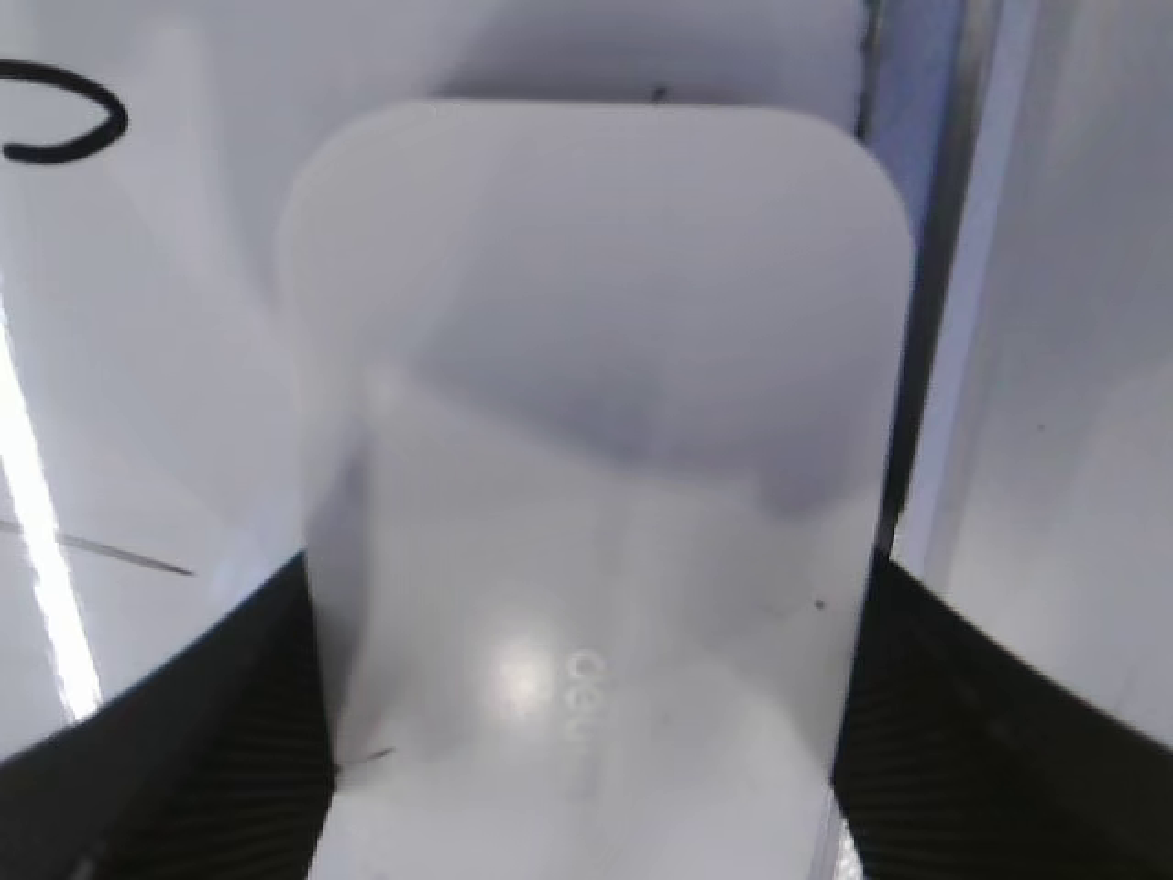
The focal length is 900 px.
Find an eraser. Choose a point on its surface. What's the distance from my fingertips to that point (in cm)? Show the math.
Where the fingertips would meet: pixel (582, 595), depth ~ 12.1 cm
Eraser: pixel (598, 495), depth ~ 9.6 cm
Ahead = object depth - fingertip depth = 9.6 - 12.1 = -2.5 cm
Right of the fingertips ~ 0.2 cm
Down from the fingertips ~ -1.6 cm
Distance = sqrt(ahead**2 + right**2 + down**2) = sqrt((-2.5)**2 + 0.2**2 + (-1.6)**2) = 3.0 cm
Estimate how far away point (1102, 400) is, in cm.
13.6
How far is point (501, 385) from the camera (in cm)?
9.2
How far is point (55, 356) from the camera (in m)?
0.12
